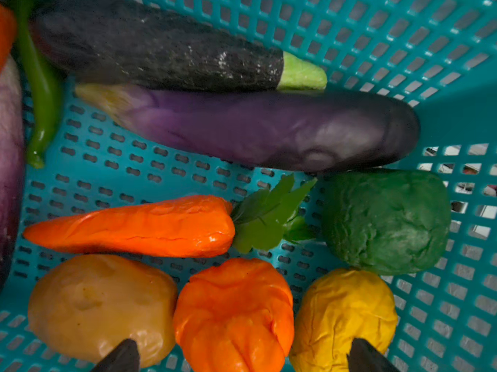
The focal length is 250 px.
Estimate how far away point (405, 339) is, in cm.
15.2
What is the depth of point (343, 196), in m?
0.135
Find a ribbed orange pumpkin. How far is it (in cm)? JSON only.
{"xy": [234, 324], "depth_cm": 12.4}
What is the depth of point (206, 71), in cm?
14.2
